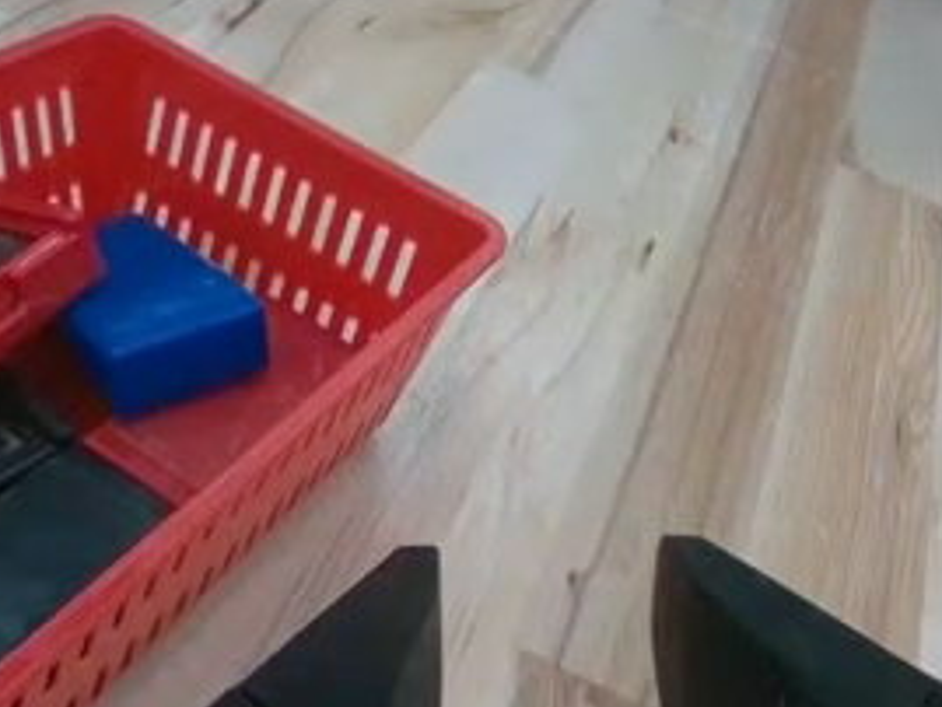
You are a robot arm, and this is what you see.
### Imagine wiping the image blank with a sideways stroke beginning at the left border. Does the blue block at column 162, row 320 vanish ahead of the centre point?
Yes

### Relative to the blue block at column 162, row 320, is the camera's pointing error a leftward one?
No

